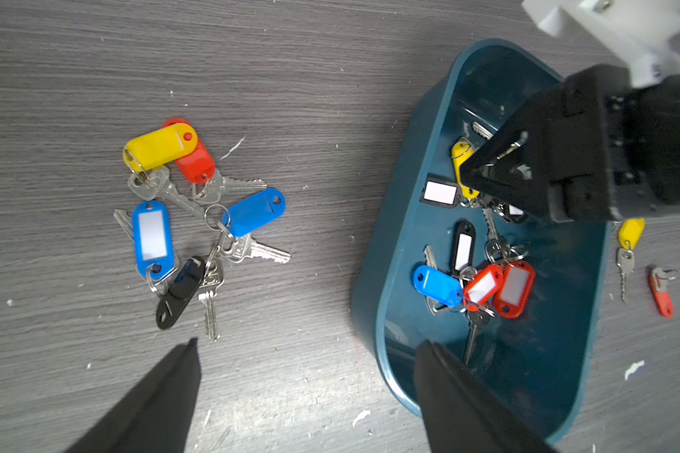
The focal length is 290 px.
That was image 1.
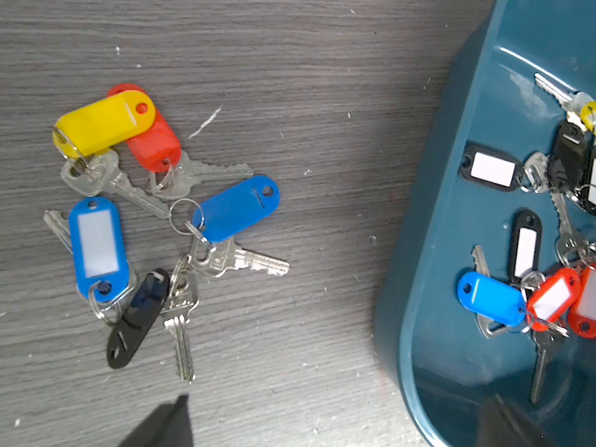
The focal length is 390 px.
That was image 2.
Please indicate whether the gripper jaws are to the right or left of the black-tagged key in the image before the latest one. right
